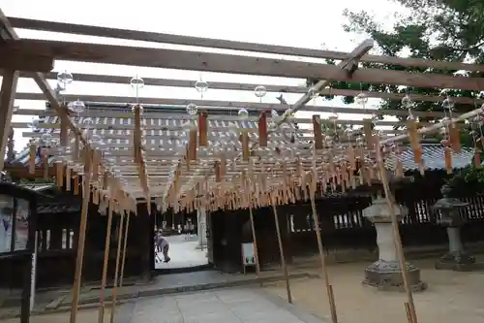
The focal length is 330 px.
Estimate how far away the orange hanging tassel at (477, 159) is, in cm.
466.6
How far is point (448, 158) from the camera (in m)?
4.12
